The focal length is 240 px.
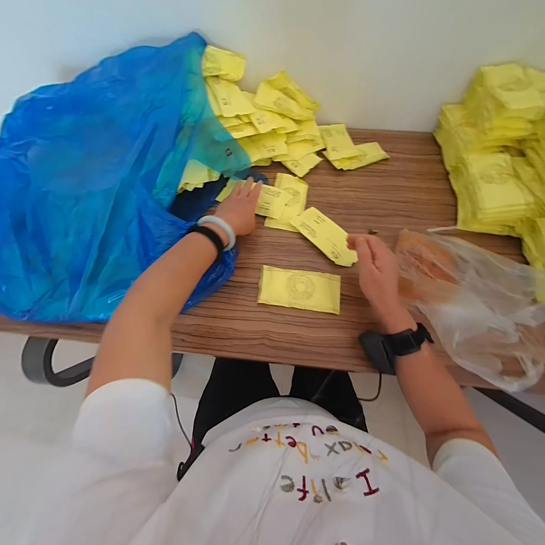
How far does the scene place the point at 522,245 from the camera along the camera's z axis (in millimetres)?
531

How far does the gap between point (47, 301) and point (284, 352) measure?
17.50 inches

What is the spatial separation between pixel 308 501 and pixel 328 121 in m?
1.284

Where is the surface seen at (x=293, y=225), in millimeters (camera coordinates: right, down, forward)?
(48, -109, 557)

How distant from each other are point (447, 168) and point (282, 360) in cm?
65.3

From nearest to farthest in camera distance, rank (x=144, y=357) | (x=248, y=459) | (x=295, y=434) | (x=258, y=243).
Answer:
(x=248, y=459), (x=144, y=357), (x=295, y=434), (x=258, y=243)

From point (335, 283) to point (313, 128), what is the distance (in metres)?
0.460

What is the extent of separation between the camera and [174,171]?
0.529 m

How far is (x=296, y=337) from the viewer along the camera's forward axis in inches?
18.02

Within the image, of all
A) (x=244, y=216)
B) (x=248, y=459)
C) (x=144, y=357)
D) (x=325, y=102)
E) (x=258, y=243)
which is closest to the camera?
(x=248, y=459)

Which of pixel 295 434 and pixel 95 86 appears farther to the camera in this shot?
pixel 95 86

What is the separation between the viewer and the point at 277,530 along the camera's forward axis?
209mm

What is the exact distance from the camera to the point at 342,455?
301 mm

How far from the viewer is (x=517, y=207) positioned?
0.501 meters

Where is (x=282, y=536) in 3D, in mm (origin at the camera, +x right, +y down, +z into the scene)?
(9, 224, 206)

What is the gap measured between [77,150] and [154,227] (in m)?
0.284

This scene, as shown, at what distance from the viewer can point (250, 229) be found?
503 millimetres

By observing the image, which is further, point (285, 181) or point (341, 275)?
point (285, 181)

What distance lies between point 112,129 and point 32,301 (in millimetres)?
400

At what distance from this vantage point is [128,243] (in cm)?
48.8

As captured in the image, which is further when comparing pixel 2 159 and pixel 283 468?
pixel 2 159

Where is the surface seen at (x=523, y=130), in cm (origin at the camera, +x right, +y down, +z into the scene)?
(54.6, -31.0, 52.9)

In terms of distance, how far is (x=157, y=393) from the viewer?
9.83 inches
